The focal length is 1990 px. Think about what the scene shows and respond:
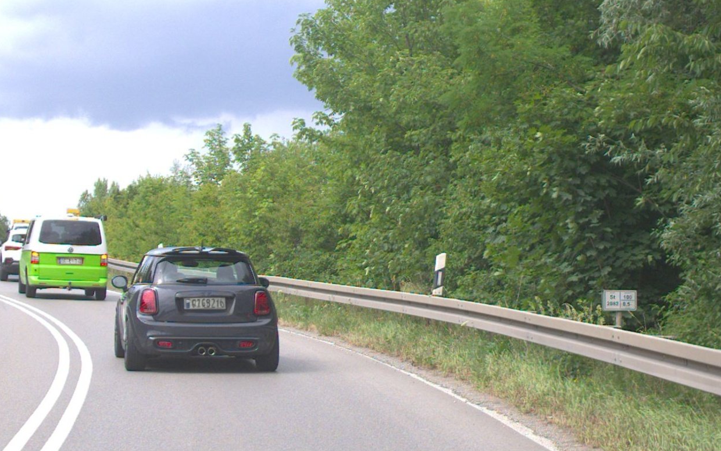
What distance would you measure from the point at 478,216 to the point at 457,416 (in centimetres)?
1500

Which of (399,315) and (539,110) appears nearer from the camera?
(539,110)

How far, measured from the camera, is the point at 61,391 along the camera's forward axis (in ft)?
61.8

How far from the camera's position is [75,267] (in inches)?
1792

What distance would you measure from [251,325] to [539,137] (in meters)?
7.01

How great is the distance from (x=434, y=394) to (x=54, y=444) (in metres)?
5.73

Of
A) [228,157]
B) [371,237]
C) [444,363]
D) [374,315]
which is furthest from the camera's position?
[228,157]

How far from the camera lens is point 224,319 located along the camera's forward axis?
21713mm

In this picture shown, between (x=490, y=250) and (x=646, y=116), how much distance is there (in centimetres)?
567

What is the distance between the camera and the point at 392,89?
118 feet

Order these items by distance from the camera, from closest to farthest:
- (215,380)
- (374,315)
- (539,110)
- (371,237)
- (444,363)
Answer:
(215,380) < (444,363) < (539,110) < (374,315) < (371,237)

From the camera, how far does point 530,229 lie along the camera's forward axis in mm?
28697

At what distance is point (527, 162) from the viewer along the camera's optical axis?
27144mm

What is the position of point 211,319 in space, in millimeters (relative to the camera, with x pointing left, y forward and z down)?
(1625, 21669, 1012)

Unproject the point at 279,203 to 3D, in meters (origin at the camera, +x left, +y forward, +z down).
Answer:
(1.97, 48.40, -0.53)

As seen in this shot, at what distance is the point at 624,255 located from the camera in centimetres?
2722

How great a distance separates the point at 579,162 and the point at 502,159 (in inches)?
179

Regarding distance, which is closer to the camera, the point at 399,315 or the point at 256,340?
the point at 256,340

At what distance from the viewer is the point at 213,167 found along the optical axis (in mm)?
62589

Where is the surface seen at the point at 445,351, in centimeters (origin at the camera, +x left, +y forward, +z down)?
(-103, 2403, 151)

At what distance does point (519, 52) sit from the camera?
27.3m

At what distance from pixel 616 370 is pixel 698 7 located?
7.21 metres

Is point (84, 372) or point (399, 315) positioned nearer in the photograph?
point (84, 372)
